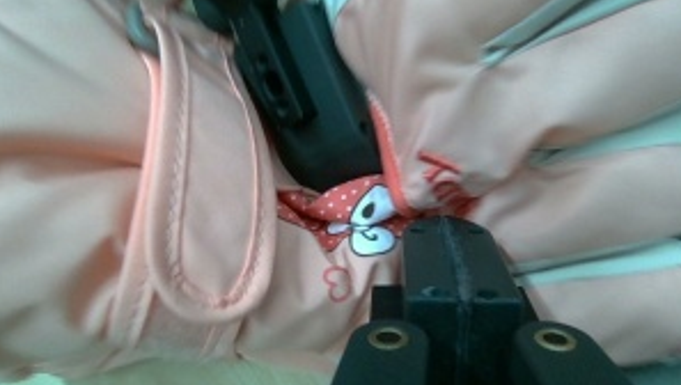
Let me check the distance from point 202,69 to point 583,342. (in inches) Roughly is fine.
3 inches.
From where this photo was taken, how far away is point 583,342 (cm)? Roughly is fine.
6 centimeters.
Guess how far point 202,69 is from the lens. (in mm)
99 millimeters.
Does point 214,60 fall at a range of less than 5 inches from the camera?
Yep.
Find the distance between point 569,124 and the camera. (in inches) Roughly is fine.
3 inches.
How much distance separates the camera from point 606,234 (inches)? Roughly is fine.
3 inches.
